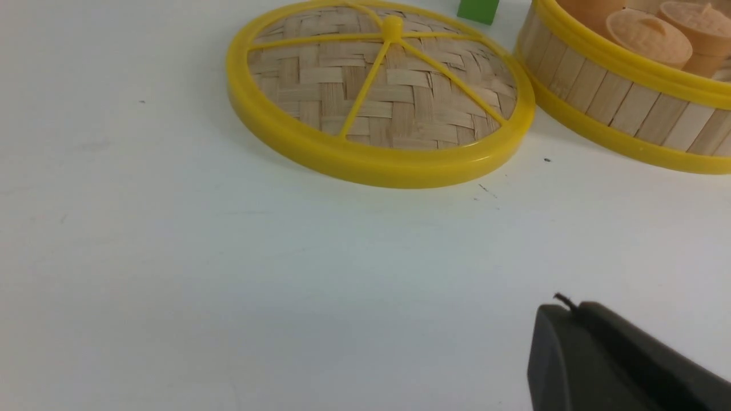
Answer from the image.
How far away from the viewer does the lid at (380, 92) sit? -> 32.8 cm
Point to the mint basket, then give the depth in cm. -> Mint basket not found
